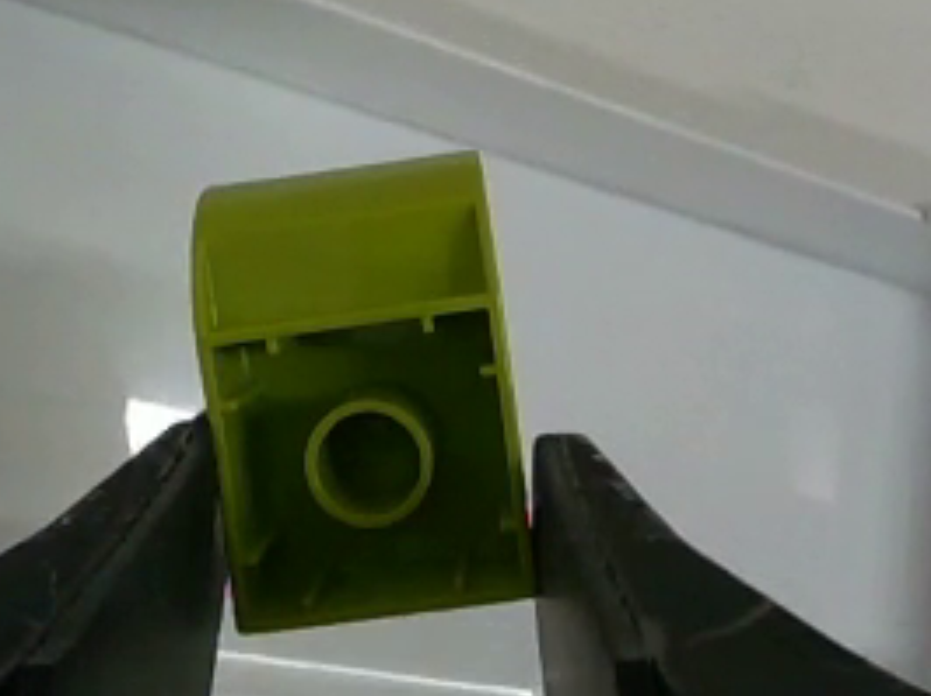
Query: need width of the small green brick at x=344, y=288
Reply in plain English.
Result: Maybe 0.031 m.
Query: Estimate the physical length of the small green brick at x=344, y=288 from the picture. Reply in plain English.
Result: 0.046 m.
